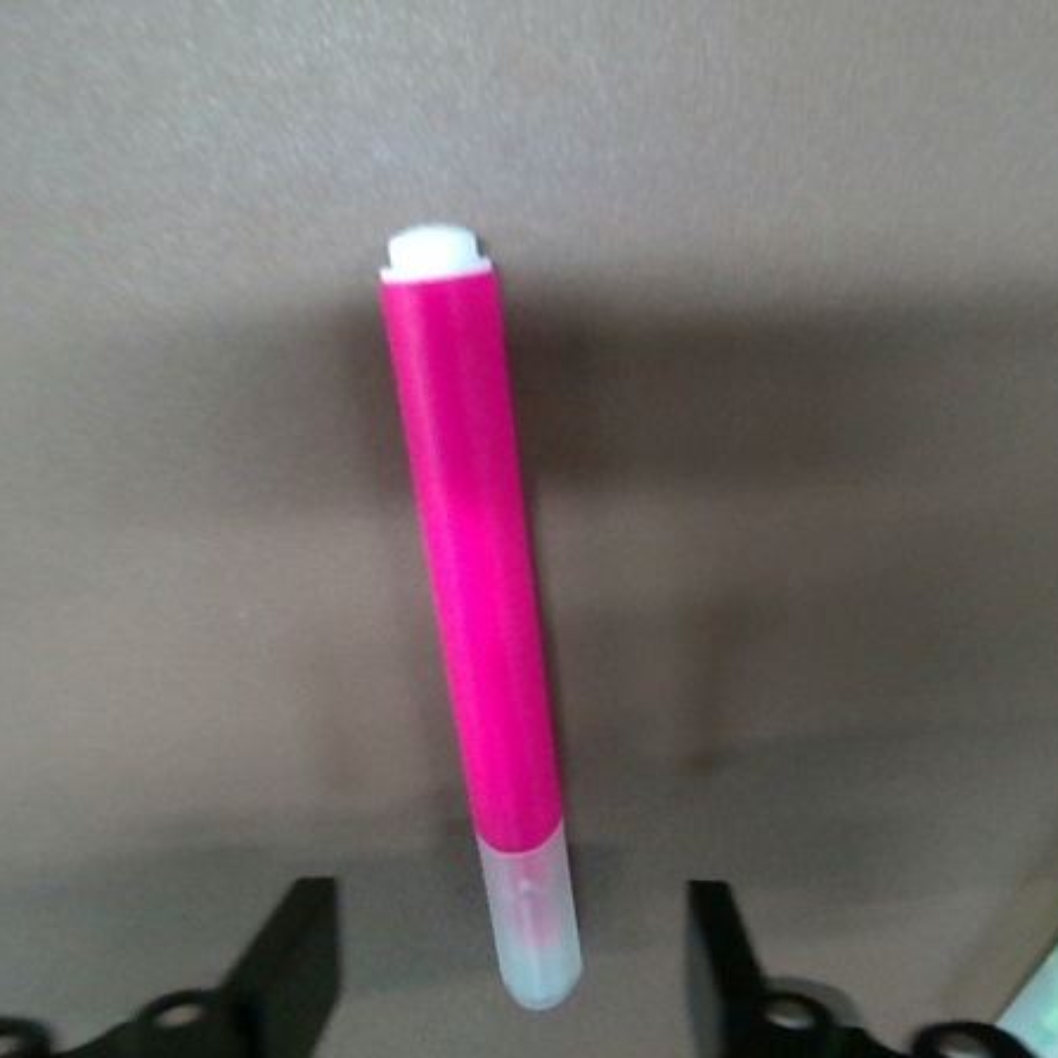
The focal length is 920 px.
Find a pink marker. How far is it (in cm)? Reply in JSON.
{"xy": [443, 308], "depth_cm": 12.1}
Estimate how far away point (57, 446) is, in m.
0.136
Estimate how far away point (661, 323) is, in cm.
13.4
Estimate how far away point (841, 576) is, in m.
0.152
